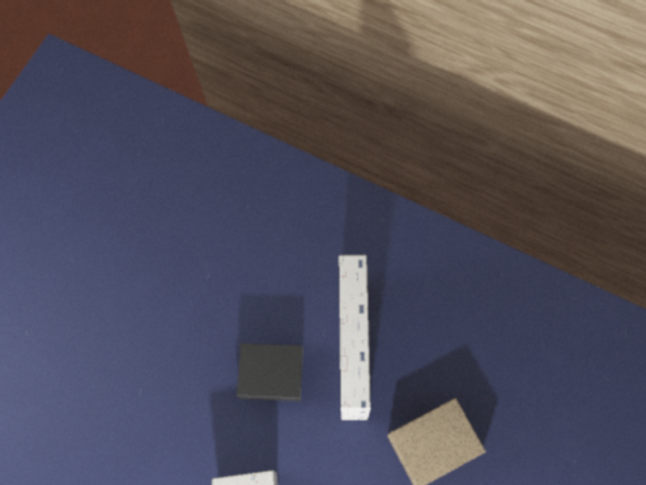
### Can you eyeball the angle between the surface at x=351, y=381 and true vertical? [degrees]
90 degrees

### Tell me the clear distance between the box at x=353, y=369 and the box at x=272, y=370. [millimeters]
52 millimetres

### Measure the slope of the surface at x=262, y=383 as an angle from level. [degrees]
0 degrees

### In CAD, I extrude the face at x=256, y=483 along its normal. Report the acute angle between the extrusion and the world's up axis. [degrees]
0 degrees

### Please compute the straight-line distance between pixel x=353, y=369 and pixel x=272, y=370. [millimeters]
144 millimetres

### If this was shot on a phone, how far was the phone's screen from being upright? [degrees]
71 degrees

